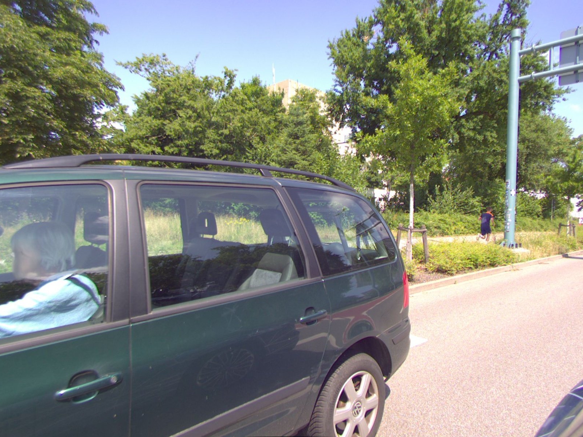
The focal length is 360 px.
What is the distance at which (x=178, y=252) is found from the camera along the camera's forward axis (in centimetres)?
317

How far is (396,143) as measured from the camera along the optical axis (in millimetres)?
8775

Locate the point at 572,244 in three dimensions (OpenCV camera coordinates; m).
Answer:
(11.46, 1.03, 14.86)

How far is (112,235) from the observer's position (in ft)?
7.02

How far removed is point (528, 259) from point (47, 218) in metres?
13.2

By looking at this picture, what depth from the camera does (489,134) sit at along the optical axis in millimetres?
22717

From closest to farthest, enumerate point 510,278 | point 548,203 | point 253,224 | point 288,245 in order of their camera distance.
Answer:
point 253,224 < point 288,245 < point 510,278 < point 548,203

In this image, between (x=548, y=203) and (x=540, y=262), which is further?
(x=548, y=203)

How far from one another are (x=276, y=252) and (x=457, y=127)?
77.5 ft

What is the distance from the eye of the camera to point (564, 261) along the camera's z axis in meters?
12.2

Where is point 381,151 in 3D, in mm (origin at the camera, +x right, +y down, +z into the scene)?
(2213, -1587, 8941)

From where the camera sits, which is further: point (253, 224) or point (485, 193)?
point (485, 193)

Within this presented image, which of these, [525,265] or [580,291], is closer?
[580,291]

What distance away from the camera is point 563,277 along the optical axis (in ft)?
29.3

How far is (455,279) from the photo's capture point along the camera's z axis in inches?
324

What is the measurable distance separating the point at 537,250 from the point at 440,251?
626 centimetres

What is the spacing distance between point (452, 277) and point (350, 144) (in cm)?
386

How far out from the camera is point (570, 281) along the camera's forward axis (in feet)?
27.9

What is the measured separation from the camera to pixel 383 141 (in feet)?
28.8

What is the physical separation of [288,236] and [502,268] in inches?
338

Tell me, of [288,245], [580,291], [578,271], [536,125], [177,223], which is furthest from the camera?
[536,125]

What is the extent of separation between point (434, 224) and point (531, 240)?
643 centimetres

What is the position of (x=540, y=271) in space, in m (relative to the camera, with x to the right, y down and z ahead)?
(6.76, 1.38, 9.92)
